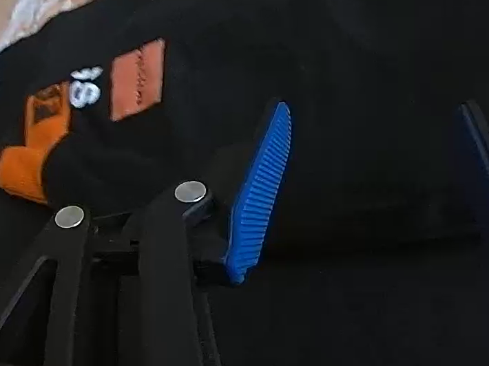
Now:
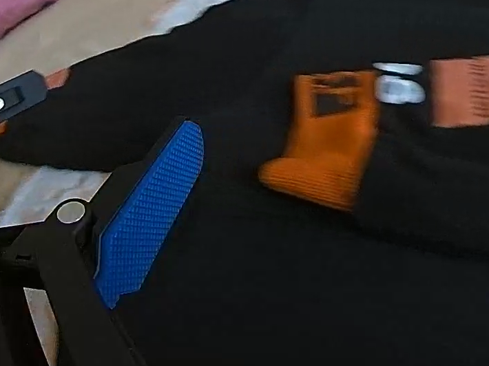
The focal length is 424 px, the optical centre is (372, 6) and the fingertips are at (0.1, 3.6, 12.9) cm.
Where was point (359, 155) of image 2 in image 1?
[48, 155]
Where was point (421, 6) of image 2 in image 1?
[125, 9]
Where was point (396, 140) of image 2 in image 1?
[76, 138]
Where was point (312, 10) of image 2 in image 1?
[50, 40]
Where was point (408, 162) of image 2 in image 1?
[80, 156]
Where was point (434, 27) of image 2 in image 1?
[133, 25]
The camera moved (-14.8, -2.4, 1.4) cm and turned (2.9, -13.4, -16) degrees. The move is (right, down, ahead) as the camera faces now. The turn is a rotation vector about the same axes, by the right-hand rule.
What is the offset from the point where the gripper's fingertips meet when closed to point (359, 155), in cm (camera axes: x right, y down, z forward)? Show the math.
Match in image 1: (48, 155)
Lens distortion: too large to triangulate
Depth ~ 19.8 cm
Right of the camera ~ -0.6 cm
Down from the camera ~ 7.3 cm
Offset = (right, down, depth) - fingertips = (-0.6, 7.3, 19.8) - (0.1, 3.6, 12.9) = (-0.7, 3.7, 6.9) cm
Would closing now pinch that exact spot? no
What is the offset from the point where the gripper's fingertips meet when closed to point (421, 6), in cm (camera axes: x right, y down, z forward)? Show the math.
Match in image 1: (125, 9)
Lens distortion: too large to triangulate
Depth ~ 28.9 cm
Right of the camera = (x - centre x) * depth / focal length = (421 - 372) * 28.9 / 424 = 3.3 cm
Down from the camera = (y - centre y) * depth / focal length = (6 - 6) * 28.9 / 424 = 0.0 cm
Offset = (right, down, depth) - fingertips = (3.3, 0.0, 28.9) - (0.1, 3.6, 12.9) = (3.2, -3.6, 16.0) cm
Would closing now pinch that exact spot? no
